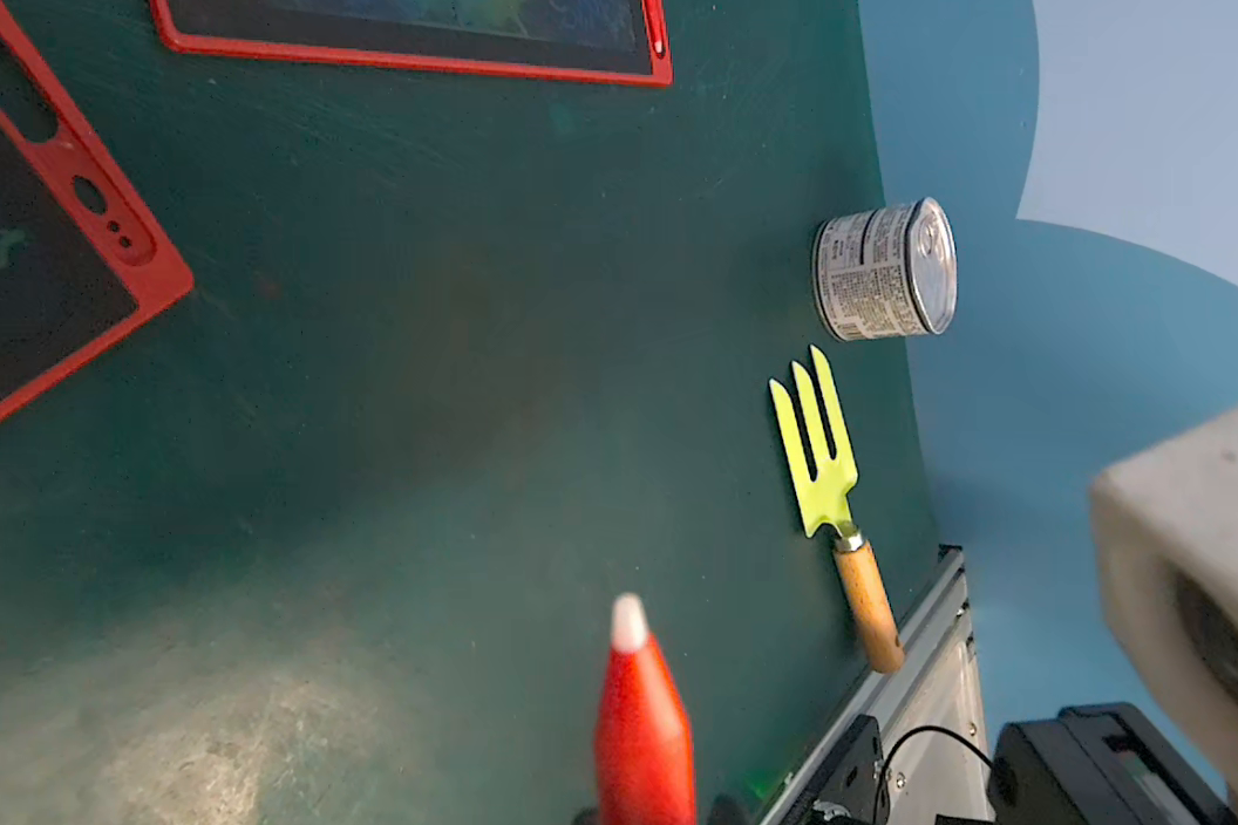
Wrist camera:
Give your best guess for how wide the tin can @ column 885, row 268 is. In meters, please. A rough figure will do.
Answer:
Around 0.09 meters.
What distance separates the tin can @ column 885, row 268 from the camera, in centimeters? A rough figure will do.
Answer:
Around 43 centimeters.
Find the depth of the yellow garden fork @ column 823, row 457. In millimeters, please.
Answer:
Around 456 millimeters.
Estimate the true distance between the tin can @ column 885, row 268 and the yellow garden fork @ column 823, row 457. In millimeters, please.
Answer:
Around 106 millimeters.
